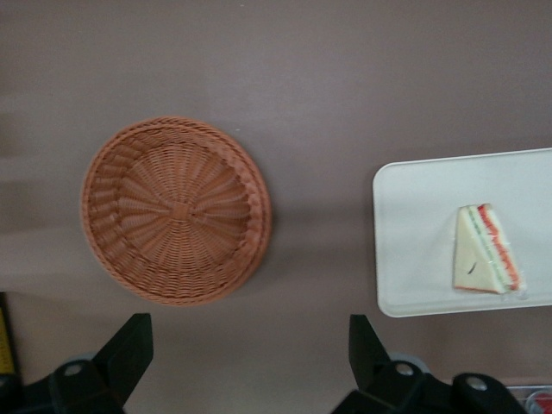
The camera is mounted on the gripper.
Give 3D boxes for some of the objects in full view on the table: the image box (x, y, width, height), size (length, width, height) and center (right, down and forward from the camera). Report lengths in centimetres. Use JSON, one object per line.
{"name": "brown wicker basket", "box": [82, 117, 189, 188], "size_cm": [28.3, 28.0, 5.8], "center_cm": [-15.0, 1.1, 53.3]}

